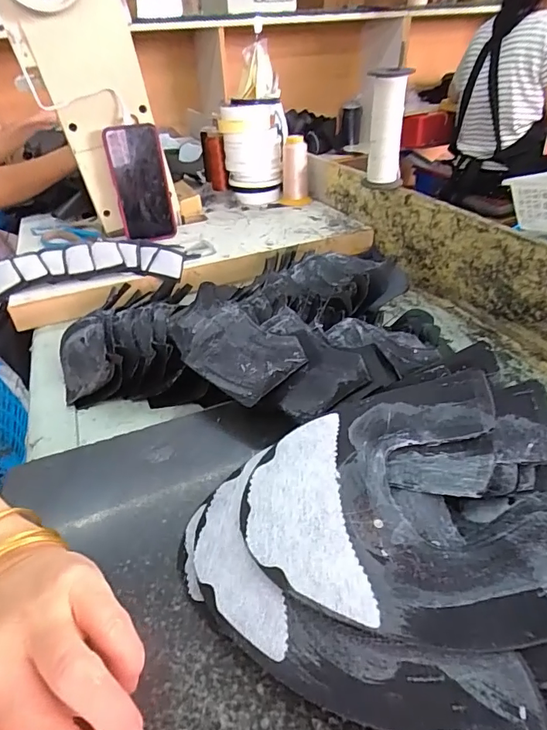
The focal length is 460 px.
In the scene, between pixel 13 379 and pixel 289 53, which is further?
pixel 289 53

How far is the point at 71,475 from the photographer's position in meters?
0.360

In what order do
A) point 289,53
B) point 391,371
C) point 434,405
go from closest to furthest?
point 434,405 → point 391,371 → point 289,53

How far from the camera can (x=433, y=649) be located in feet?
0.703

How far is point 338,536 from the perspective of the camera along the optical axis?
0.827 ft

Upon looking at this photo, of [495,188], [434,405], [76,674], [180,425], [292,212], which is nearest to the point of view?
[76,674]

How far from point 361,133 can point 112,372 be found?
6.757 feet

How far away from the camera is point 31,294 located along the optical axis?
1.990 feet

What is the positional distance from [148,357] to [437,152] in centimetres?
207.4

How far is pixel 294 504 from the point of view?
27.1cm

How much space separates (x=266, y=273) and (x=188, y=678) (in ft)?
1.571

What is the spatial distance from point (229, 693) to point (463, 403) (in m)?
0.221

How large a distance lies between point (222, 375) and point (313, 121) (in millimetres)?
2099

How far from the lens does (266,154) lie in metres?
0.837

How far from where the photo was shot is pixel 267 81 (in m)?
1.762

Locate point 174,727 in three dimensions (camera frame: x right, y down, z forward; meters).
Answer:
(-0.046, 0.171, 0.216)

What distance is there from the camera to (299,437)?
30.6cm

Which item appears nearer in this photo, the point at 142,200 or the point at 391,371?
the point at 391,371

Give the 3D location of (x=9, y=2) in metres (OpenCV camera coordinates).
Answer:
(-0.314, -0.431, 0.546)

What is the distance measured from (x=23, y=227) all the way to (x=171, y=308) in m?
0.541

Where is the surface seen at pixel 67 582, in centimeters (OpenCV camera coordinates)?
(-9.3, 9.8, 20.7)

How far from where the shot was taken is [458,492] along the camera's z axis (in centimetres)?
26.7

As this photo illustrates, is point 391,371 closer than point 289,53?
Yes
